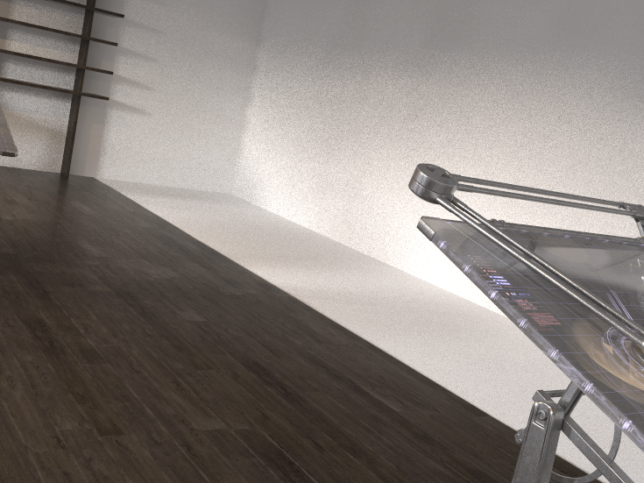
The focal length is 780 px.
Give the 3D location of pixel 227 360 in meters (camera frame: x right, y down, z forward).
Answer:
(-0.40, 0.51, 3.33)

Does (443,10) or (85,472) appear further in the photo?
(443,10)

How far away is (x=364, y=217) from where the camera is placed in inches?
263

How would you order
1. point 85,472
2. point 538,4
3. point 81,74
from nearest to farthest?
point 85,472 < point 538,4 < point 81,74

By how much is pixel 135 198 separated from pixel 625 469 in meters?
5.19

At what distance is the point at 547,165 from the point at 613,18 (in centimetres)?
99

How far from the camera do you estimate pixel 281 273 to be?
522cm

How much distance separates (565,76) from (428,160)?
1.37m

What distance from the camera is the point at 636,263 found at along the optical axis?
2.18 meters

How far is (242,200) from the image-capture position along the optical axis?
332 inches

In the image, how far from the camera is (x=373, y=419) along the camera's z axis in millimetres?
2989

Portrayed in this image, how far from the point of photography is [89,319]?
3.51m

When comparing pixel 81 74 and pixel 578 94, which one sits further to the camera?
pixel 81 74

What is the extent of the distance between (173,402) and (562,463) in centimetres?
147

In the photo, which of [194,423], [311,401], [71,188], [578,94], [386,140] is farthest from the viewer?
[71,188]

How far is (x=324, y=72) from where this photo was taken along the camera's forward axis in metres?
7.35

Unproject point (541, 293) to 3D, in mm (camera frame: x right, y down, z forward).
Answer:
(491, 116, 1723)

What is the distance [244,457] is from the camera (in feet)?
8.13

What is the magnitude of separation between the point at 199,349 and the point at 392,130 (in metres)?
3.53

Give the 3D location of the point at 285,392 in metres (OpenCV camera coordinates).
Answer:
(-0.14, 0.60, 3.09)

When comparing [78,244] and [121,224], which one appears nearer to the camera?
[78,244]

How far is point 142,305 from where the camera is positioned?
3.88 metres

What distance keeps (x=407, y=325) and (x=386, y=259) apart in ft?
6.20
